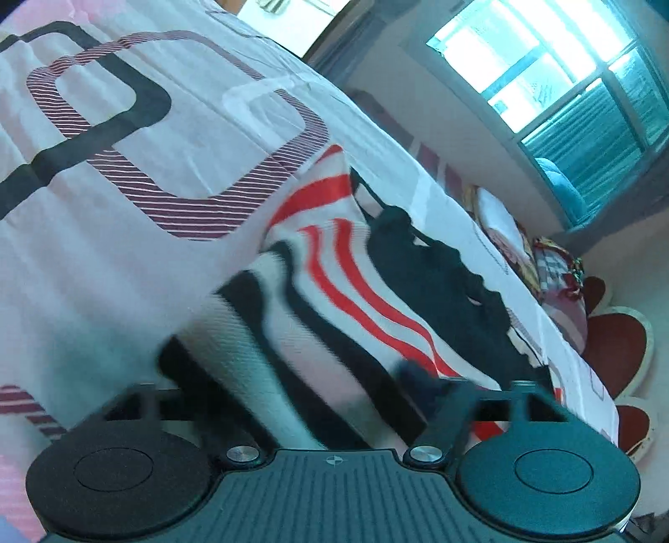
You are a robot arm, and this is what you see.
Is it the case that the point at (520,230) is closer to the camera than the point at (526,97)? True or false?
true
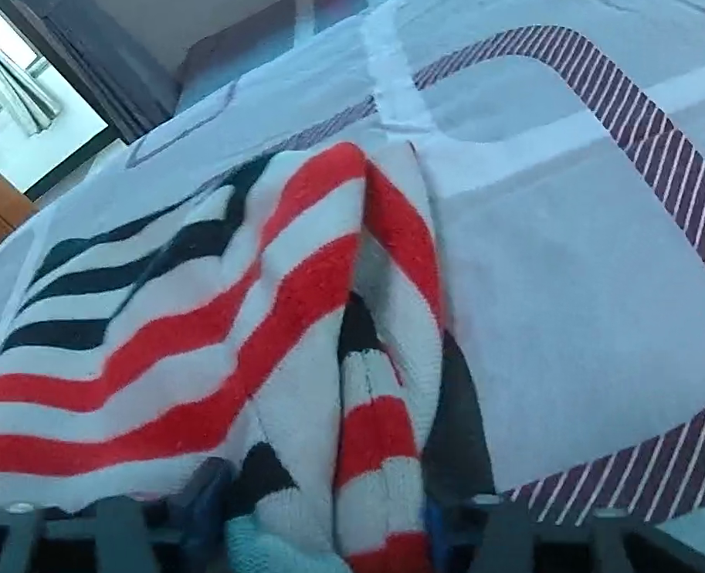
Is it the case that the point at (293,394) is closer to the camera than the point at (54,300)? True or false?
true
